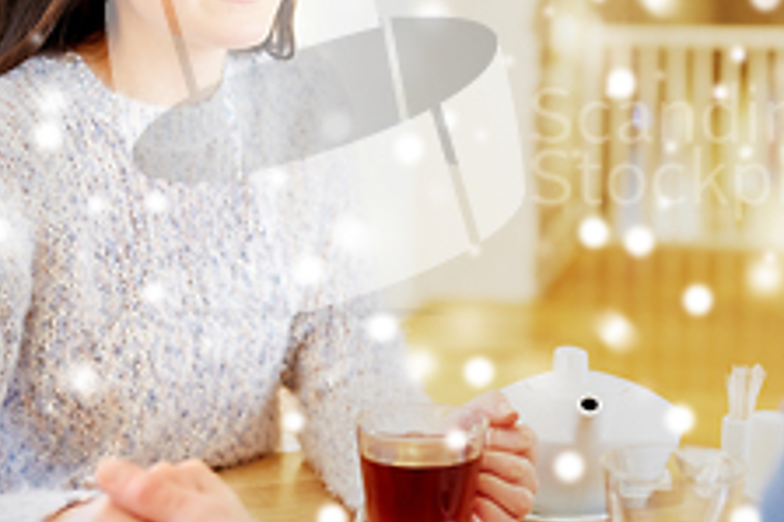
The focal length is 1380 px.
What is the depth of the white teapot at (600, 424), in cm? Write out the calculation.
Edges: (511, 405), (670, 406)
Physical span ≈ 11.6 cm
Span in the image = √((670 - 511)² + (406 - 405)²) = 159 px
Distance from the camera = focal length × physical span / span in the image = 1380 × 11.6 / 159 = 100.7 cm
